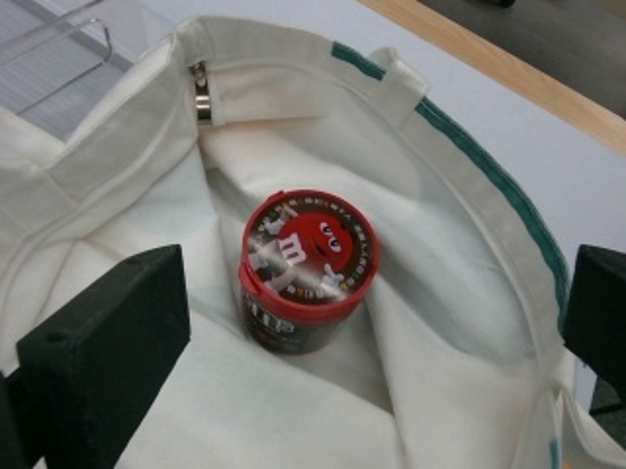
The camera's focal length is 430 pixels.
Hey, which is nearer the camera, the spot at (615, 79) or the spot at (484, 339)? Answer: spot at (484, 339)
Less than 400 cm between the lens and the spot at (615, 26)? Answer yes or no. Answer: yes
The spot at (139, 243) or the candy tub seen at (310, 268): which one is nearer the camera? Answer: candy tub seen at (310, 268)
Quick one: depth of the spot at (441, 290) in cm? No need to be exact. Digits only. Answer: 23
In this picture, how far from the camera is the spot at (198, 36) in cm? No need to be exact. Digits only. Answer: 22
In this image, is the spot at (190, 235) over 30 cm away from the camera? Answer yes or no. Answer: no
